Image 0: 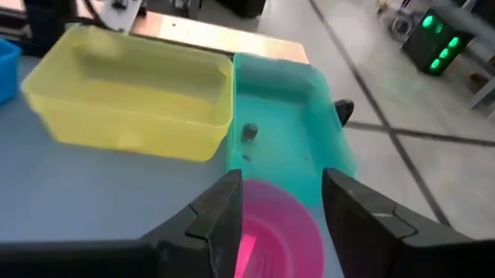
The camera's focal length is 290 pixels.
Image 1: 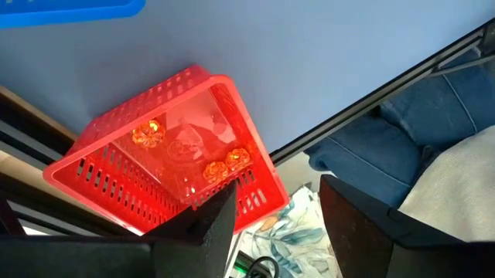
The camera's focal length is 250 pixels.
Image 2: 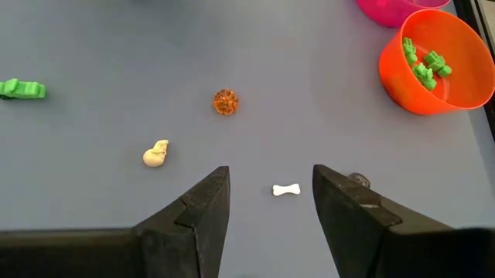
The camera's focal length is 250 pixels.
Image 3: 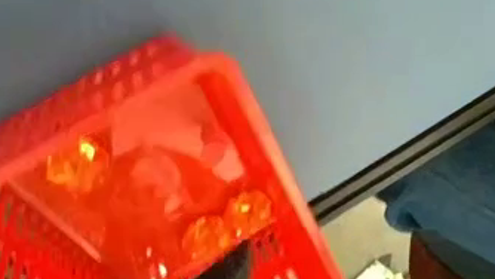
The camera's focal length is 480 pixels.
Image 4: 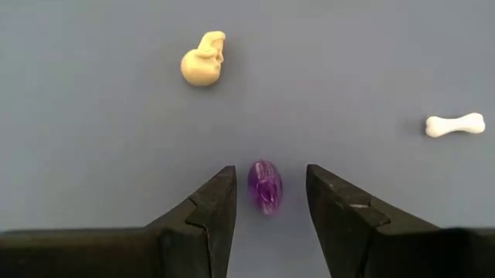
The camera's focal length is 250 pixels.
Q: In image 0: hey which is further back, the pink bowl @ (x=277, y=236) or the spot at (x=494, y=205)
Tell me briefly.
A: The spot at (x=494, y=205) is farther.
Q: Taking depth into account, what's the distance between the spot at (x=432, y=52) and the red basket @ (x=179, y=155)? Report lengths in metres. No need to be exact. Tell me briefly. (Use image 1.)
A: Approximately 0.3 m.
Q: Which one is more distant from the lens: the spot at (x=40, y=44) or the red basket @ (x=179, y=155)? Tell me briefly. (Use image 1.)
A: The red basket @ (x=179, y=155) sits farther back.
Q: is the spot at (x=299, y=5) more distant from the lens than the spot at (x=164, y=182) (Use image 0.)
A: yes
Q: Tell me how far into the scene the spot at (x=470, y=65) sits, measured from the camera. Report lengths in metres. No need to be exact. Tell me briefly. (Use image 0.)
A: 3.0 m or so.
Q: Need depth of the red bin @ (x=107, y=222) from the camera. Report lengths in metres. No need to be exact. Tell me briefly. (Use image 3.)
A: Estimated at 0.2 m.
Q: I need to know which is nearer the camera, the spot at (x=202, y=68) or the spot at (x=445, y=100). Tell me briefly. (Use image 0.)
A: Going with the spot at (x=202, y=68).
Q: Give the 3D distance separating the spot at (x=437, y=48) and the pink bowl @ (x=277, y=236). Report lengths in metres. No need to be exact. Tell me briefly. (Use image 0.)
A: approx 3.1 m
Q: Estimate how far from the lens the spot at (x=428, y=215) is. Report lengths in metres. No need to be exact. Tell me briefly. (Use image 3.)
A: The camera is 0.6 m from the spot at (x=428, y=215).
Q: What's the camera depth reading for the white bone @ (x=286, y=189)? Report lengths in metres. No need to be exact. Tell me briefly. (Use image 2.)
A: 0.2 m.
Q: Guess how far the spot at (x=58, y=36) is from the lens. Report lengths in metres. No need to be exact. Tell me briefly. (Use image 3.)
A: Close to 0.2 m.
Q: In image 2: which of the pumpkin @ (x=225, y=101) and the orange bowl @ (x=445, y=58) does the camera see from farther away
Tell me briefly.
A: The farther one is the orange bowl.
